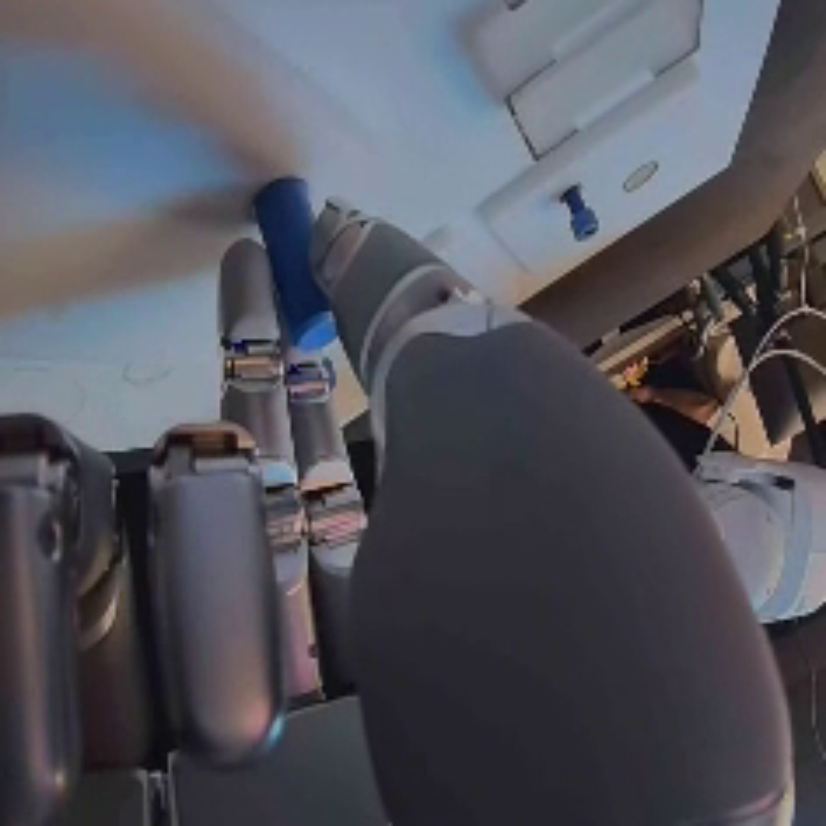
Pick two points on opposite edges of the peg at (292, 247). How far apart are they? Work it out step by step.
True span ≈ 4.2 cm
Endpoints: (276, 184), (319, 346)
Span in the image = √((319 − 276)² + (346 − 184)²) = 168 px
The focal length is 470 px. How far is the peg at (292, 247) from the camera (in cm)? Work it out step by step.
Distance from the camera = focal length × true span / span in the image = 470 × 4.2 / 168 = 11.8 cm
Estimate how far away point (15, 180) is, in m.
0.09
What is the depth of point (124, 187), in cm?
11.1
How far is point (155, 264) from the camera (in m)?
0.14
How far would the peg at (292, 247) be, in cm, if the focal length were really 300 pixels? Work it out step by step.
Distance from the camera = focal length × true span / span in the image = 300 × 4.2 / 168 = 7.5 cm
